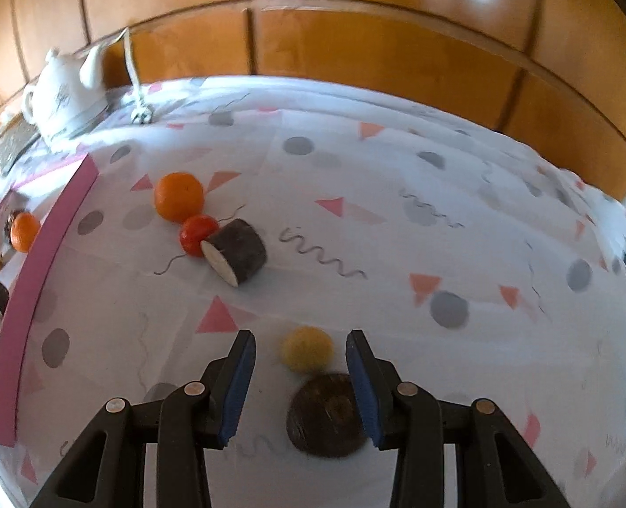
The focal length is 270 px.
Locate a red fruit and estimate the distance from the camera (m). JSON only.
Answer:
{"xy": [198, 233], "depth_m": 0.165}

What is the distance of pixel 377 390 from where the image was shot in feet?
0.25

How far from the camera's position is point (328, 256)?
18.9cm

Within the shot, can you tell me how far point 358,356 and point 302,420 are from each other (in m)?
0.04

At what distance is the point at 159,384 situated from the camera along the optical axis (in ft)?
0.40

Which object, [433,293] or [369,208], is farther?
[369,208]

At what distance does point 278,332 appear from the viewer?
5.99 inches

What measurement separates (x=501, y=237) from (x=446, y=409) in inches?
7.96

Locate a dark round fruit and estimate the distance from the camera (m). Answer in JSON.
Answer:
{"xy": [326, 415], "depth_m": 0.107}

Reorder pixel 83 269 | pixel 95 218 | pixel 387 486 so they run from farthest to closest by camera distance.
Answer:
pixel 95 218 → pixel 83 269 → pixel 387 486

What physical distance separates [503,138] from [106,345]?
512 mm

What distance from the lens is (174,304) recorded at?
0.509 ft

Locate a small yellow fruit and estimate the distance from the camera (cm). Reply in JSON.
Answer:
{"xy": [307, 349], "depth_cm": 13.0}

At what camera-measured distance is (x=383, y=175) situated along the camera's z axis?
0.25m

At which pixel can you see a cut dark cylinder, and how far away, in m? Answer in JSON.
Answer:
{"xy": [238, 257], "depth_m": 0.150}

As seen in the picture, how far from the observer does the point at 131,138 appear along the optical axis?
0.862 ft

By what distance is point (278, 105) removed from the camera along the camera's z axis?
314 millimetres

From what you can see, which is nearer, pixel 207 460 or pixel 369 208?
pixel 207 460

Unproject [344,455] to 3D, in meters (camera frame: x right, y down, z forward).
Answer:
(0.016, 0.094, 0.101)

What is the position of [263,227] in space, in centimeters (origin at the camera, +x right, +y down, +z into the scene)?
(-3.7, -2.0, 20.1)

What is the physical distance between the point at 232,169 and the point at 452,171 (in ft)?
0.72
